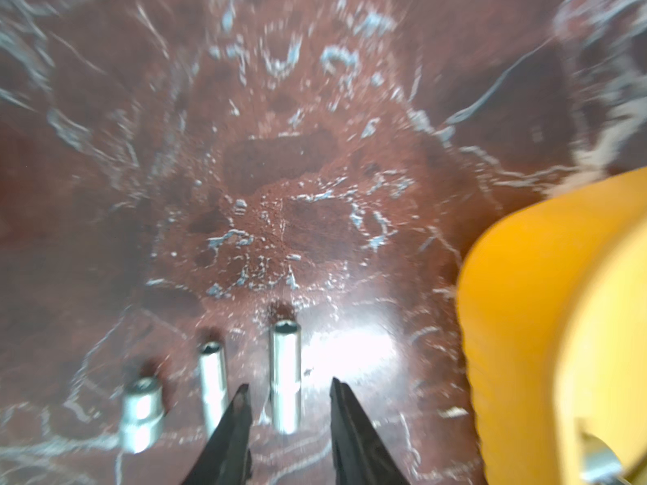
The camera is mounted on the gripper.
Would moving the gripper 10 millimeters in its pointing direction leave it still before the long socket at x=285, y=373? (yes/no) yes
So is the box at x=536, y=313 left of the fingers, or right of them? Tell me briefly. Measured against the claw, the box at x=536, y=313 lies right.
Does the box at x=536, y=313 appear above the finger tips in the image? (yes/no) Yes.
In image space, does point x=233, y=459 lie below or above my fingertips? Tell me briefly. In the image, point x=233, y=459 is below the fingertips.
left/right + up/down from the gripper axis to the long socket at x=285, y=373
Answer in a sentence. The gripper should go 0.3 centimeters to the left and 2.2 centimeters down.
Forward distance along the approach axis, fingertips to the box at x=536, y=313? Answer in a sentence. The fingertips would draw level with the box at x=536, y=313 after a forward move of 0.6 centimeters.
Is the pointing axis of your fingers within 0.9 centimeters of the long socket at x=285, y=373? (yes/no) no
